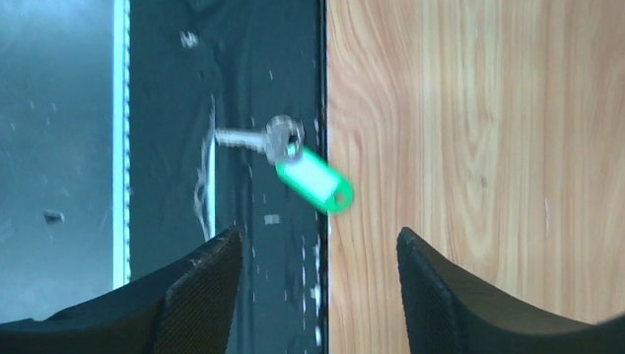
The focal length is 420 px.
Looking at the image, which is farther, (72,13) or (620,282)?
(72,13)

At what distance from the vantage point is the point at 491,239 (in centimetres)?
22.3

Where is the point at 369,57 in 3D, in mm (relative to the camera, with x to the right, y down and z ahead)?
(33, -68, 240)

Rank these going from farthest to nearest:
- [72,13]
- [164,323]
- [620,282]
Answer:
[72,13]
[620,282]
[164,323]

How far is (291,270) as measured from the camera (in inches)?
9.63

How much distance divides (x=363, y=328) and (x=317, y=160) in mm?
98

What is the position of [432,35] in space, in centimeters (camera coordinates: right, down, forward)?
(6.7, -7.8, 23.3)

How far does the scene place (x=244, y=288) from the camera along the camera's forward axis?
0.249 meters

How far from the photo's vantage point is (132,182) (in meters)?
0.263

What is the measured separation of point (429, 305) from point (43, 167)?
0.893 feet

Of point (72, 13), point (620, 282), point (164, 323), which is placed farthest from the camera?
point (72, 13)

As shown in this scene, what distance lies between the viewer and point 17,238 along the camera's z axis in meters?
0.278

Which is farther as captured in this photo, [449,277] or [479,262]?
[479,262]

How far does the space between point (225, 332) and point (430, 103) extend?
0.546 ft

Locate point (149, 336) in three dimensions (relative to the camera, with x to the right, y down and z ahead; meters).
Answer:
(-0.028, 0.027, 0.073)

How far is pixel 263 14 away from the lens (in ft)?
0.823

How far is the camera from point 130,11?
267 mm

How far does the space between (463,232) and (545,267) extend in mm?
46

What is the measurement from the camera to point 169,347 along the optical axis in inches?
3.19

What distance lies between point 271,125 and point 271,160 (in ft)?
0.066

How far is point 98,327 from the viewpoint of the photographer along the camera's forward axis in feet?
0.208

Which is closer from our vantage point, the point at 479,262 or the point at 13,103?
the point at 479,262

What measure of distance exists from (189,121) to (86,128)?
0.069 metres
